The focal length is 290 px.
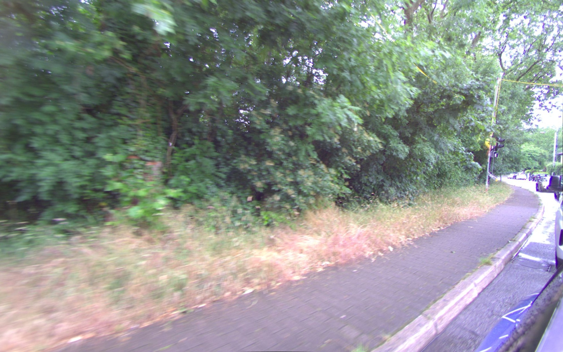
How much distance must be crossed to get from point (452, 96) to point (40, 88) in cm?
827

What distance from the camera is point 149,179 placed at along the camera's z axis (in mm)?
4348

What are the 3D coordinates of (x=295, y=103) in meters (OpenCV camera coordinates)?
(0.30, -1.12, 4.87)

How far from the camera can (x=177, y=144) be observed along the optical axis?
16.2 ft

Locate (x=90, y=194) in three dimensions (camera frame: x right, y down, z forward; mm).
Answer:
(-2386, 270, 3709)

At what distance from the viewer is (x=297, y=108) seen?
4.80 metres

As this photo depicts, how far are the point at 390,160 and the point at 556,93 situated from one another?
65.9 feet

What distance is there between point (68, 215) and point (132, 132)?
1.39 m

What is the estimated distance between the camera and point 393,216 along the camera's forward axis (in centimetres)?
606

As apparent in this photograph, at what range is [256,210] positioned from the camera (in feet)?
18.8

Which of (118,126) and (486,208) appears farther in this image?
(486,208)

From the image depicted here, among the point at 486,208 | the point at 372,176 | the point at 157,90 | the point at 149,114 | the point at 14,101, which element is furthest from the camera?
the point at 486,208

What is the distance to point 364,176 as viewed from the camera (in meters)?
8.02

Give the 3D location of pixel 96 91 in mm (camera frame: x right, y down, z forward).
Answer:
(-2493, -1081, 4010)

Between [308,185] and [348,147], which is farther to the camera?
[348,147]

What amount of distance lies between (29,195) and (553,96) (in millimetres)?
28014

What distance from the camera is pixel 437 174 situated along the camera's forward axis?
42.2ft

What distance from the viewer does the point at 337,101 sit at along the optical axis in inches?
161

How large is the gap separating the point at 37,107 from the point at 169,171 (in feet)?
6.10

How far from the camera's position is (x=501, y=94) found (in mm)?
15615

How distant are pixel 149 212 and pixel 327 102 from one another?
2.81 meters

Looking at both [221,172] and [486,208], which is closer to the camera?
[221,172]

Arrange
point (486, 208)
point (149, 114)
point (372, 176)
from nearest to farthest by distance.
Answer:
point (149, 114), point (372, 176), point (486, 208)
